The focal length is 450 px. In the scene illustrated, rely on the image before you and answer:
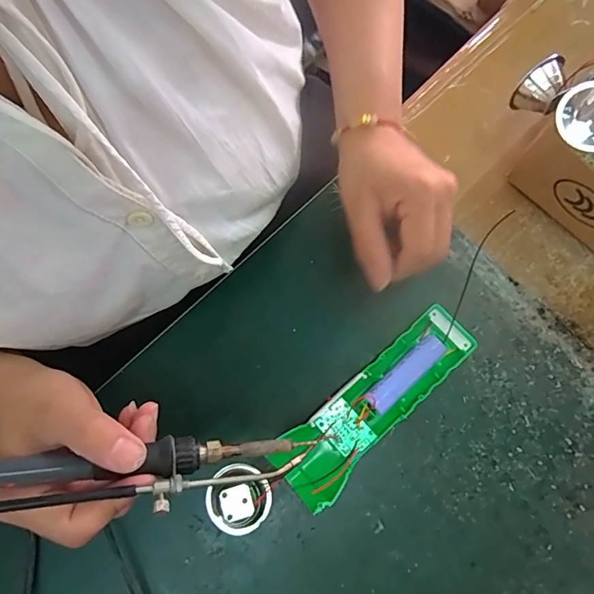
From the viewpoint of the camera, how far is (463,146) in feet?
1.22

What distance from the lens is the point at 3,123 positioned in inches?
7.03

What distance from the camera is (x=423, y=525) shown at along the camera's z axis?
0.995 feet

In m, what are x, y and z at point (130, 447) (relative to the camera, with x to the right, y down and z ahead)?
(-0.083, 0.075, 0.226)

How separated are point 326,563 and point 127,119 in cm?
29.1

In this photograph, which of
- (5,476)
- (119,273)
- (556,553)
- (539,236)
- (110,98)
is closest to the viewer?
(110,98)

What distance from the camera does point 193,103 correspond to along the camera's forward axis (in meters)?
0.22

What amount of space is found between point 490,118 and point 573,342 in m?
0.19

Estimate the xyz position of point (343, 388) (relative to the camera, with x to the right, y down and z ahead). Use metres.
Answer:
(0.032, 0.062, 0.306)

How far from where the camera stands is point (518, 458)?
0.31 m

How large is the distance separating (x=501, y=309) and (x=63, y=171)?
11.84 inches

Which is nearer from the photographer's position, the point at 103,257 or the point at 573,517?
the point at 103,257

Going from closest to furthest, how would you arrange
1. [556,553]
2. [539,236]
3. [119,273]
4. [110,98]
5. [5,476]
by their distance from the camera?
[110,98] → [5,476] → [119,273] → [556,553] → [539,236]

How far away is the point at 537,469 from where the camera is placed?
1.016 ft

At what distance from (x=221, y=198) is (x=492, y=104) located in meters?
0.25

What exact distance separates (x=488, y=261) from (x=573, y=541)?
197mm

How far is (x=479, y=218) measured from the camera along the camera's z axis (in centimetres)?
35.3

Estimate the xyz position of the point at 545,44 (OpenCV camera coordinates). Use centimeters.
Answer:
(21.4, -21.7, 38.8)

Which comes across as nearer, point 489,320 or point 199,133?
point 199,133

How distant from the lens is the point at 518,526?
301mm

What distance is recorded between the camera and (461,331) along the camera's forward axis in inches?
12.82

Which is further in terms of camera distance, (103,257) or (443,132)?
(443,132)

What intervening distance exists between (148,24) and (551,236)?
1.017ft
